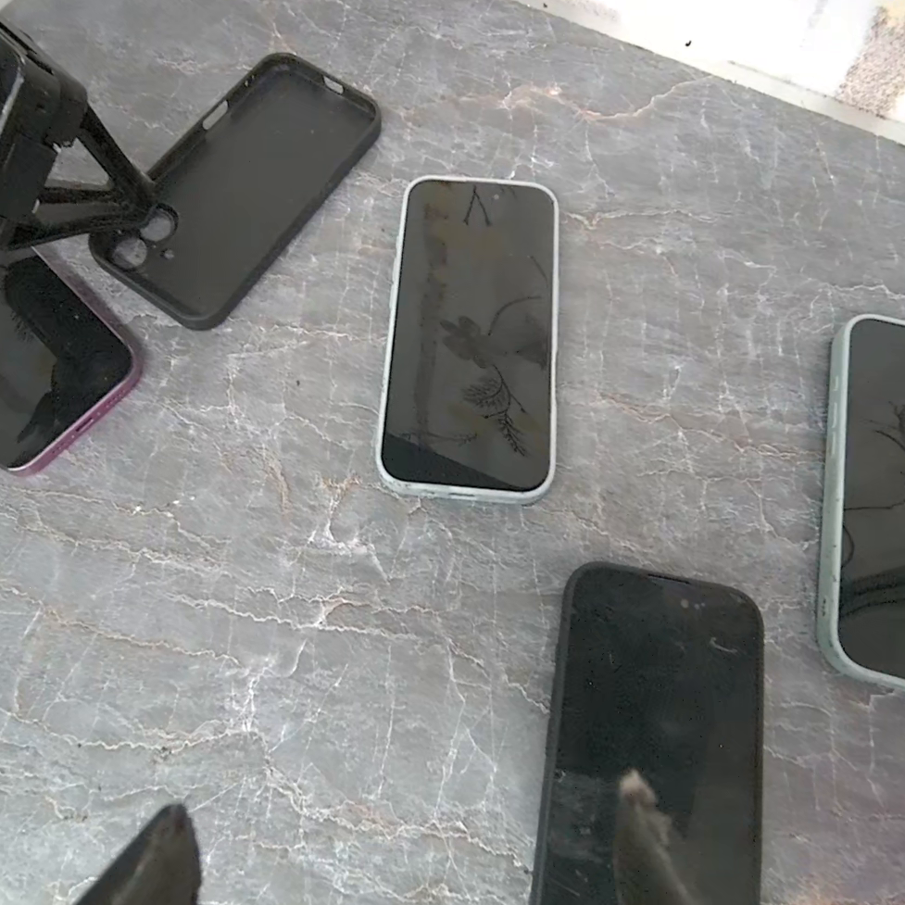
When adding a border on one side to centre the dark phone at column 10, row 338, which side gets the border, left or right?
left
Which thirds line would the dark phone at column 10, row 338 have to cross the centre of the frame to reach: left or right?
right
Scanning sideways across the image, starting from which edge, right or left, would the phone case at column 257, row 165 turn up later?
right
